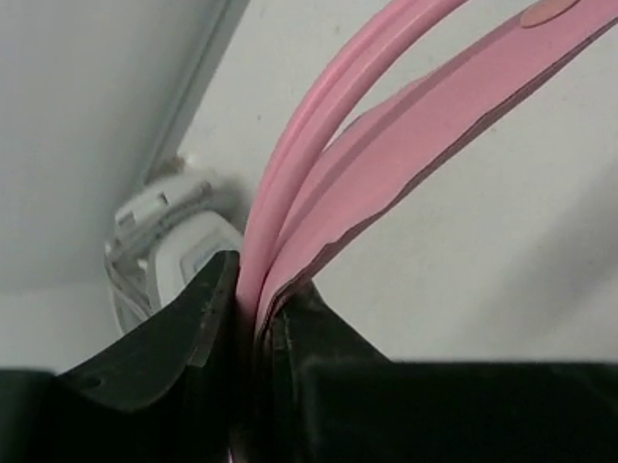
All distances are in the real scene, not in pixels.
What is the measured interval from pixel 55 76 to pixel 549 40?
53.0 cm

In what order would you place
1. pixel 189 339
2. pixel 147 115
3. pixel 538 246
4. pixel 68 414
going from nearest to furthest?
pixel 68 414, pixel 189 339, pixel 538 246, pixel 147 115

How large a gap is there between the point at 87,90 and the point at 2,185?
13.7cm

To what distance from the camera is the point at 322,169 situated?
4.64 inches

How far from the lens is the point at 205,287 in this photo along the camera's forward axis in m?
0.118

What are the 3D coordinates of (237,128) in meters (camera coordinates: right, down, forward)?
(-0.062, -0.089, 0.527)

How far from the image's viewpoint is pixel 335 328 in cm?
9.7

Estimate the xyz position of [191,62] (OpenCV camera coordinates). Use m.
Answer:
(-0.117, -0.169, 0.599)

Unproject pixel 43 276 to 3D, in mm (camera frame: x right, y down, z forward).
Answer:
(-330, 56, 751)

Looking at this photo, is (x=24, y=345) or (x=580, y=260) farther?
(x=24, y=345)

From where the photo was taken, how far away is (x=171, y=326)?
0.097 metres

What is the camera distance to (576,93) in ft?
1.068

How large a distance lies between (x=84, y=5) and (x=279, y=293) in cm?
48.6

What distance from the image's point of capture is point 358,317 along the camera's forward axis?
17.75 inches

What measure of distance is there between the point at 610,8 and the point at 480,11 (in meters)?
0.274

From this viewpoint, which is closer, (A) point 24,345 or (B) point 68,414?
(B) point 68,414

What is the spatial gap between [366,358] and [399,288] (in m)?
0.344

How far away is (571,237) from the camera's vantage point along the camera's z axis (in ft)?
1.103

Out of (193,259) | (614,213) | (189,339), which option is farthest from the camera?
(193,259)

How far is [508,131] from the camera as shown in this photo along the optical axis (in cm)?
35.4

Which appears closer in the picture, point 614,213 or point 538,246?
point 614,213

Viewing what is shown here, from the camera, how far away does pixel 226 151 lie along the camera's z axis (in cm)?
54.1

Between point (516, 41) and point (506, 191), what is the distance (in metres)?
0.263
